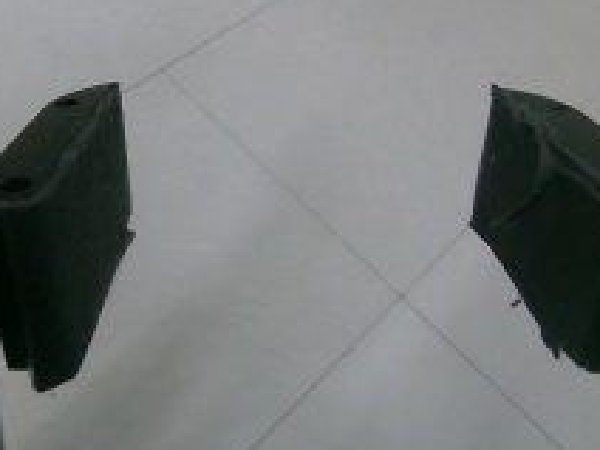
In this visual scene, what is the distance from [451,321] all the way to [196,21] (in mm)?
115

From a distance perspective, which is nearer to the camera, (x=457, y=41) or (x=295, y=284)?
(x=295, y=284)

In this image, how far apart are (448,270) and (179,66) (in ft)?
0.311

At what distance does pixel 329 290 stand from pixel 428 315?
0.99 inches

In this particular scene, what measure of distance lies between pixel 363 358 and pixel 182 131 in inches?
3.01

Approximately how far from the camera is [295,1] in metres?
0.197

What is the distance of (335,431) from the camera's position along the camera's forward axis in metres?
0.138

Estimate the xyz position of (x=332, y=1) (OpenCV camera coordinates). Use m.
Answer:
(0.010, -0.074, 0.200)

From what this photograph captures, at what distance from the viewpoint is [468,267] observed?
163 millimetres

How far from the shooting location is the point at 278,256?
0.155 meters

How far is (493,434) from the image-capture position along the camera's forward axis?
144mm

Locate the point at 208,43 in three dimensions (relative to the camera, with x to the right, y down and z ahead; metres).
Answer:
(-0.028, -0.055, 0.183)

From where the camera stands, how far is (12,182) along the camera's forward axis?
0.080 m

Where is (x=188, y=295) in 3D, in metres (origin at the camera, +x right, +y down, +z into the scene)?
(-0.027, 0.017, 0.146)

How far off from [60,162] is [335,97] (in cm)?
11.1

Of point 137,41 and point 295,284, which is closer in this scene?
point 295,284

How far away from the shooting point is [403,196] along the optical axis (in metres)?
0.169

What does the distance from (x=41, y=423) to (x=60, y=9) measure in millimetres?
120

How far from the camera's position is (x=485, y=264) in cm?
16.4

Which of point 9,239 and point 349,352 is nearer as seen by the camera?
point 9,239

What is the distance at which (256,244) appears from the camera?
6.10 inches

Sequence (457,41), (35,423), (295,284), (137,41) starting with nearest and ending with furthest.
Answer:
(35,423) → (295,284) → (137,41) → (457,41)

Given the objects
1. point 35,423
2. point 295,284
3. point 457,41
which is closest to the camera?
point 35,423
